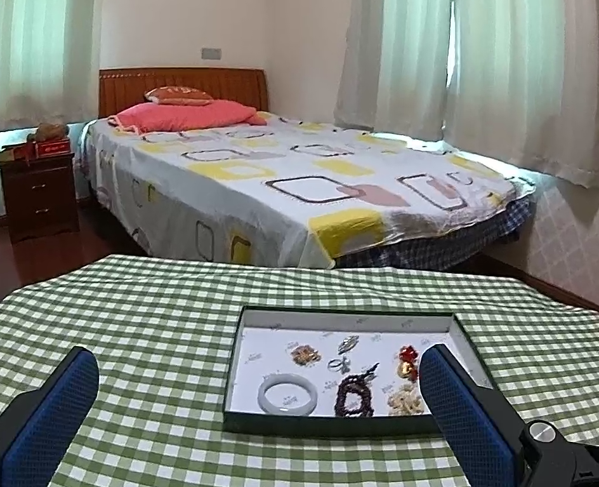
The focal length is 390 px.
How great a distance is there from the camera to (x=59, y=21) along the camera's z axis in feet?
5.900

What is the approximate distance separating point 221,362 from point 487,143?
1761 mm

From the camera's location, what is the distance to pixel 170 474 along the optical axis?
1.051 ft

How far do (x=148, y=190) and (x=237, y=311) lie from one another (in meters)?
0.950

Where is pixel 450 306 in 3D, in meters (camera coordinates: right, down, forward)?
(0.268, 0.111, 0.651)

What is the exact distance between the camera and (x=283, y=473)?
1.117 feet

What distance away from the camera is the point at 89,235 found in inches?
79.94

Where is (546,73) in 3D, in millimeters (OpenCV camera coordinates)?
(1172, -773, 1435)

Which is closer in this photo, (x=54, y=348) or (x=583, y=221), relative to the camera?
(x=54, y=348)

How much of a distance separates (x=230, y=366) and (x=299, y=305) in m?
0.220

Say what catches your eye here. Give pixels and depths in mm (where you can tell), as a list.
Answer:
- bed (291, 187): 1044 mm
- pale jade bangle (287, 395)
- dark nightstand (40, 193): 1852 mm
- pink pillow (190, 114): 2203 mm

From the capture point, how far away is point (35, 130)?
6.306 feet

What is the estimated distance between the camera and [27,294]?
0.566m

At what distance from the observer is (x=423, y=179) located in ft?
4.469

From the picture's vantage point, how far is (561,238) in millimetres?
1624

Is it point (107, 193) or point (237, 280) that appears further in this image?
point (107, 193)

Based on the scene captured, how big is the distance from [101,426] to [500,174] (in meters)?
1.856

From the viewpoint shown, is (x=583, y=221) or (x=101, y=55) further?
(x=101, y=55)
